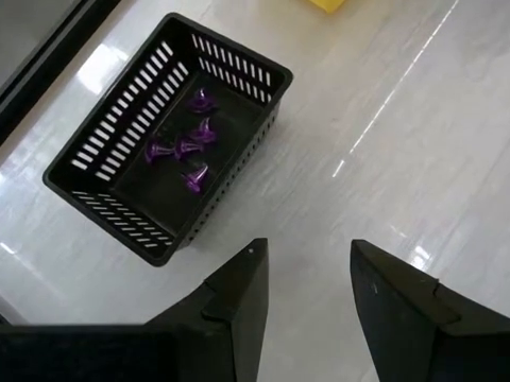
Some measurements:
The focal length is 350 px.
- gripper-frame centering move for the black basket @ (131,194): 5.2 in to the left / 1.6 in down.
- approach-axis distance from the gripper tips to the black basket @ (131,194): 6.5 in.
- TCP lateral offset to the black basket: 5.2 in to the left.
